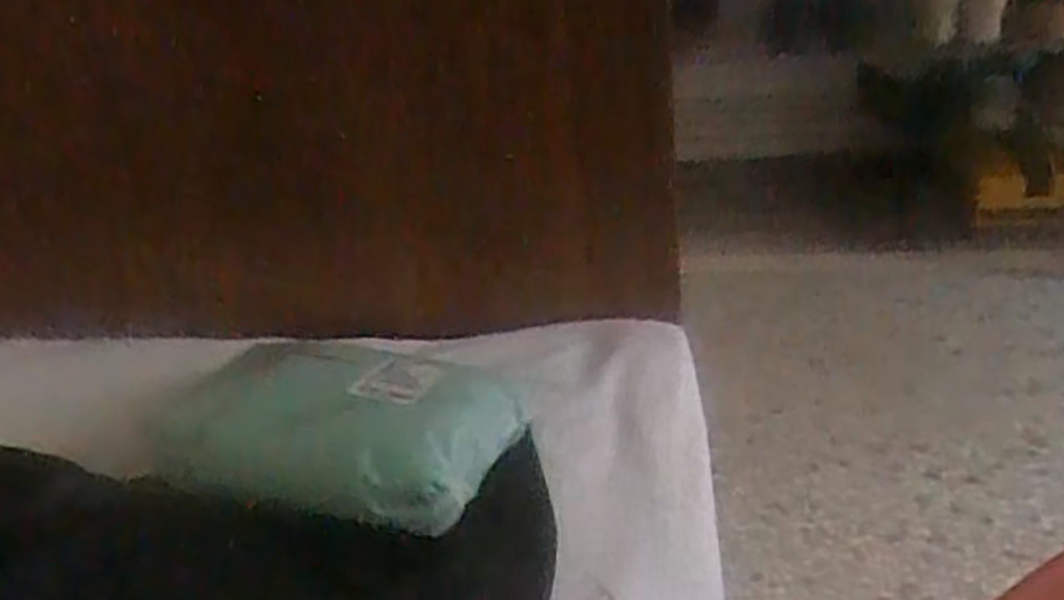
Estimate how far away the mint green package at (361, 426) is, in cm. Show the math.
Edge pixels: (170, 398), (498, 459)
Real size: about 20.9 cm
Size in pixels = sqrt((498 - 170)^2 + (459 - 398)^2) = 334 px
Focal length: about 940 px
Distance = focal length * real size / size in pixels = 940 * 20.9 / 334 = 58.8 cm
